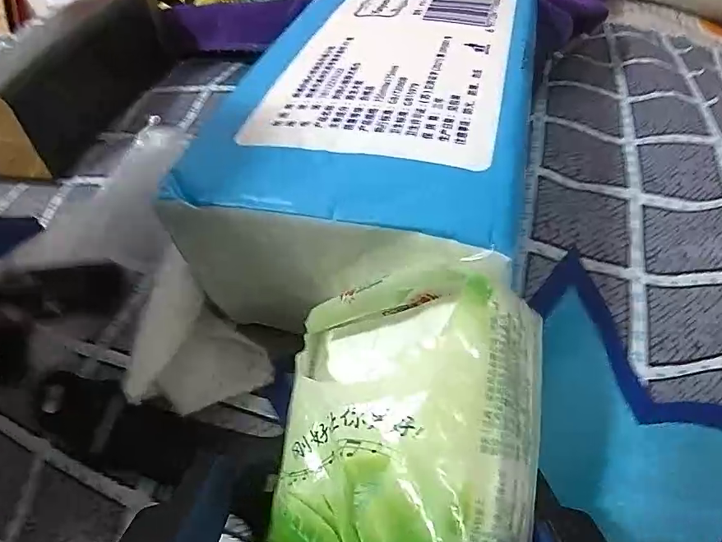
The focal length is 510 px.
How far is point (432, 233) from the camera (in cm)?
10.0
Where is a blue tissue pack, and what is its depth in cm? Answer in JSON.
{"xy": [370, 147], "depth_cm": 11.2}
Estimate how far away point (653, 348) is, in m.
0.136
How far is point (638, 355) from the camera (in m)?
0.136
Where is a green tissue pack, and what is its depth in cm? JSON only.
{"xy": [406, 484], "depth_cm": 8.5}
